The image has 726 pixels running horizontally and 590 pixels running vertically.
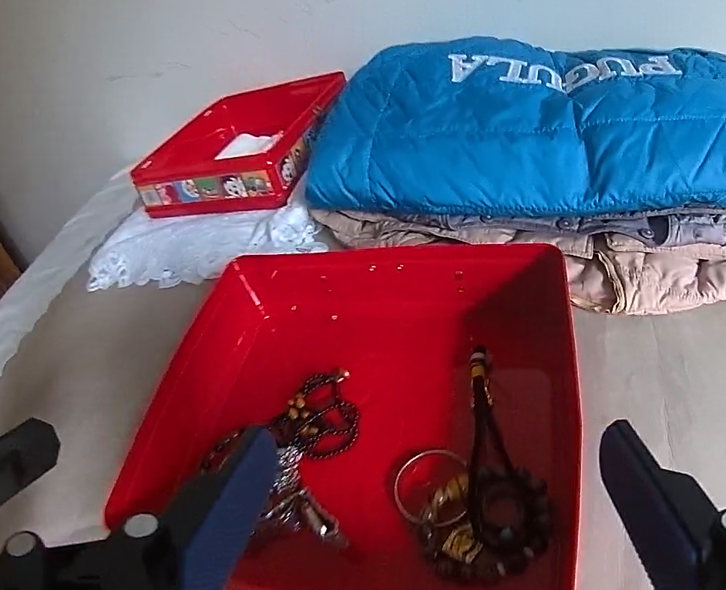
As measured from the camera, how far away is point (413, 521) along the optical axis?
247mm

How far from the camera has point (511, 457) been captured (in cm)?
26.1

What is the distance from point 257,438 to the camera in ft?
0.331

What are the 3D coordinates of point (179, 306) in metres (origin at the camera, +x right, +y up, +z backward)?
(-0.190, -0.012, -0.461)

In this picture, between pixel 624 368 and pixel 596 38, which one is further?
pixel 596 38

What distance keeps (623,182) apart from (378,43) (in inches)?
16.50

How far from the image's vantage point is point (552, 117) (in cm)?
33.9

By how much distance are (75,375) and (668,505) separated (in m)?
0.516

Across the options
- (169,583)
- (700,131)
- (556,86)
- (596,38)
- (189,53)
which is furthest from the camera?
(189,53)

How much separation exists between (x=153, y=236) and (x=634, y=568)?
554 millimetres

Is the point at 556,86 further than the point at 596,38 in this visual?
No

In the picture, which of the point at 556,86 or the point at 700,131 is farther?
the point at 556,86

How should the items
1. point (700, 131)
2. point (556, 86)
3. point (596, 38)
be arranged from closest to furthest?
point (700, 131) → point (556, 86) → point (596, 38)

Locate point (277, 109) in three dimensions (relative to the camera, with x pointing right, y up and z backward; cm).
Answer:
(-14.0, 28.4, -68.7)

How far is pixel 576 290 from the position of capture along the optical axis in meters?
0.327

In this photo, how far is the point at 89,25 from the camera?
0.684 m

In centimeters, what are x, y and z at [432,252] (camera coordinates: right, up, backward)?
(4.7, 2.9, -32.1)

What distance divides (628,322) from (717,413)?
0.097 m

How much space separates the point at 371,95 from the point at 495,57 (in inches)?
5.13

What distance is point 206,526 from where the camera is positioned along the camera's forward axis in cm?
7.4

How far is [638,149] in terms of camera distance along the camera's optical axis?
0.967ft

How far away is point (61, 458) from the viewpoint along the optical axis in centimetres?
35.4

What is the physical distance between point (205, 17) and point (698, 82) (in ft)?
2.220
